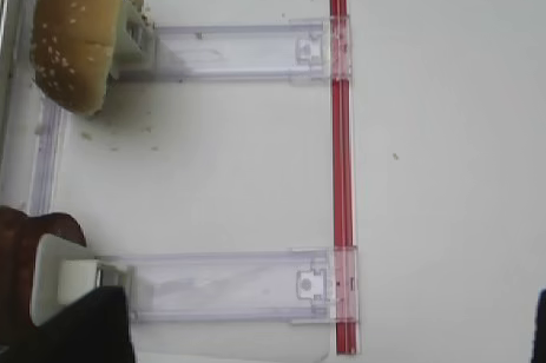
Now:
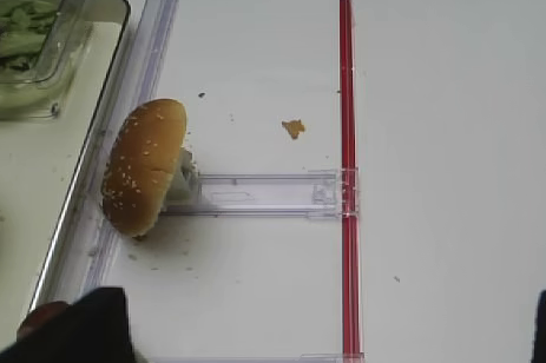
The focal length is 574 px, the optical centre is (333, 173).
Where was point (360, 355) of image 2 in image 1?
[353, 248]
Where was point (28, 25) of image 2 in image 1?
out of view
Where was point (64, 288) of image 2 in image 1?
[11, 173]
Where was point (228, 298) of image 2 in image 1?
[202, 183]
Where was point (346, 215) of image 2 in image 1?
[336, 78]
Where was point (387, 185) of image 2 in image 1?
[386, 38]
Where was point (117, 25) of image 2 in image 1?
out of view
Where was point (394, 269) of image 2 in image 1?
[393, 145]
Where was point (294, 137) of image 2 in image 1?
out of view
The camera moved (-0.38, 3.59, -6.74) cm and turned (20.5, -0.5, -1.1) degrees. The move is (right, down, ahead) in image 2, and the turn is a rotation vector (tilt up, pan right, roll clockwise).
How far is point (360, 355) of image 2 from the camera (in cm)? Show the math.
In image 1: (353, 248)
Lens distortion: small
With the camera's turn undone = (353, 248) rotated by (-20.5, 0.5, 1.1) degrees = (357, 478)
Shift in y = 478 − 355 = 123 px
Pixels from centre = 478 − 173 = 305 px
Depth = (focal length × move down − pixels from centre × move ahead) ÷ shift = (574 × 3.59 − 305 × (-6.74)) ÷ 123 = (2060.66 − (-2055.7)) ÷ 123 = 4116.36 ÷ 123 = 33.5 cm
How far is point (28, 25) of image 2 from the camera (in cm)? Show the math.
In image 1: out of view, so can't triangulate
Depth ≈ 48.7 cm
